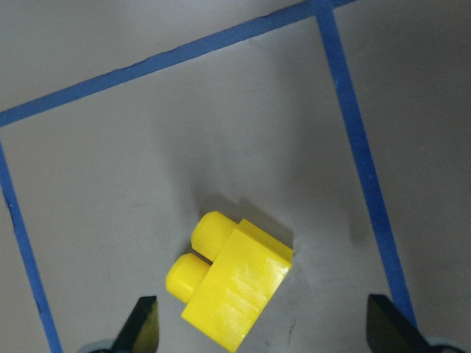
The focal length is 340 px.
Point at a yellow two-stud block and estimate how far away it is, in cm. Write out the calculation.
Location: (226, 293)
Endpoints: (193, 324), (256, 227)
Apparent span = √((256 - 193)² + (324 - 227)²) = 116 px
Real span ≈ 6.3 cm
Distance = focal length · real span / apparent span = 340 · 6.3 / 116 = 18.5 cm
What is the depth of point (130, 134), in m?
0.215
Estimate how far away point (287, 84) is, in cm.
20.0
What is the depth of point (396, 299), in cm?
20.1
